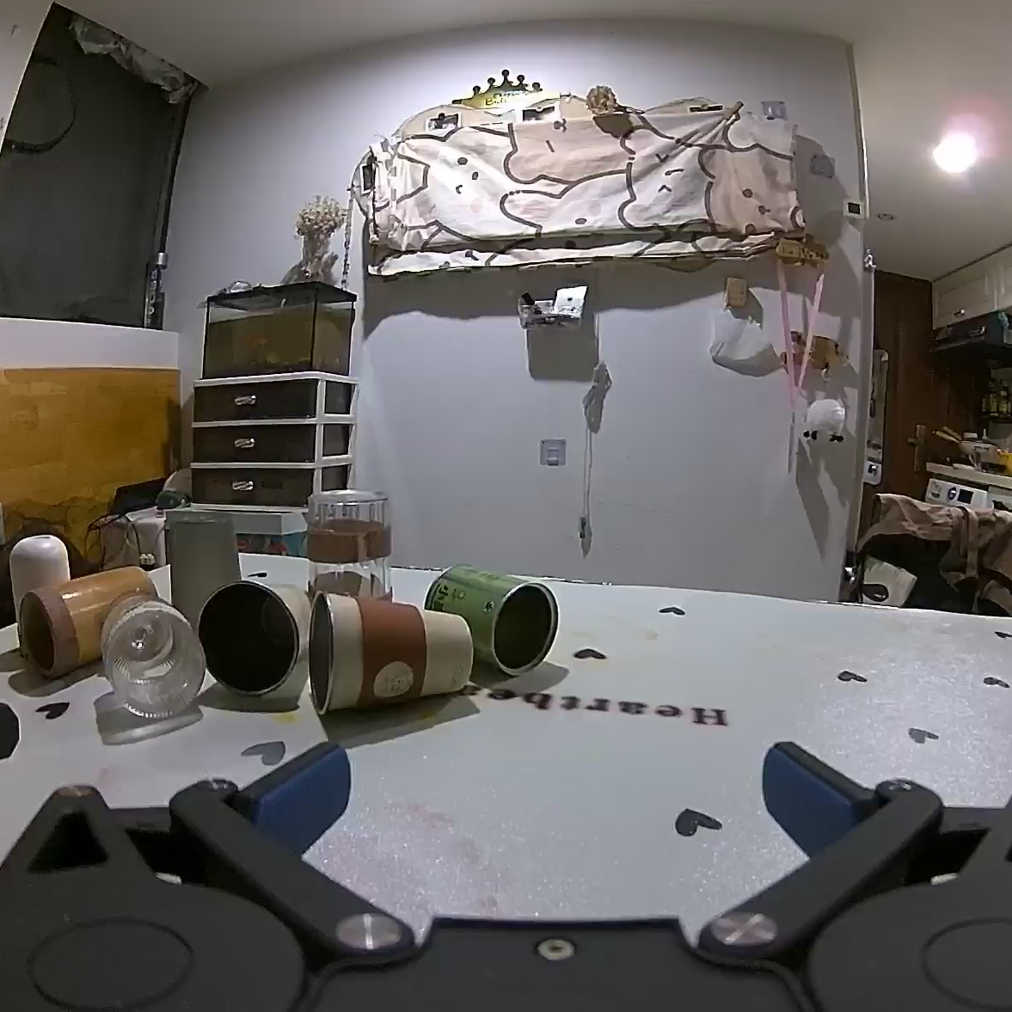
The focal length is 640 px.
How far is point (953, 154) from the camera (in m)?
1.410
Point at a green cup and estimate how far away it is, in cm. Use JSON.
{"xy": [512, 615], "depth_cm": 51.0}
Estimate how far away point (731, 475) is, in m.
1.308
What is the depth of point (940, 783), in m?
0.338
